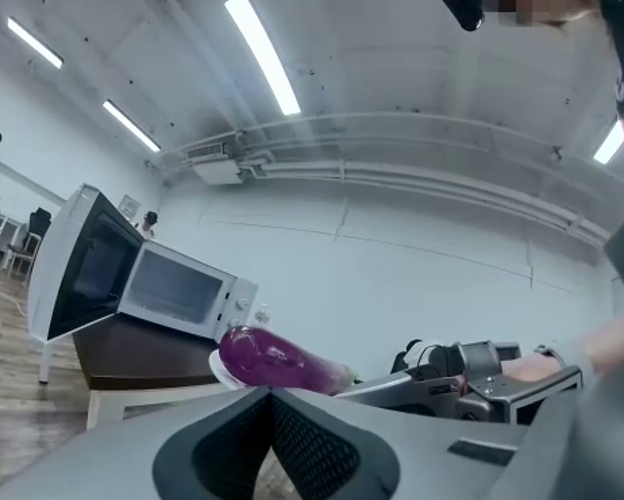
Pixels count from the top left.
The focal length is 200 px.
(1) Taking 1.6 m as the threshold, is pixel [139, 156] beyond it from the camera? Return a boolean.
Solution: True
(2) what is distance of pixel [243, 235] to the camera
Solution: 2.97 m
(3) What distance separates pixel [139, 156] from pixel [307, 126]?
Solution: 3.56 m
(4) Which is farther from the spot the photo was taken from, pixel [120, 241] or pixel [307, 126]?
Solution: Pixel [307, 126]
(5) What's the camera's distance to pixel [250, 188]?
Solution: 3.41 m
(6) Which is closer: pixel [124, 122], pixel [231, 434]?
Solution: Pixel [231, 434]
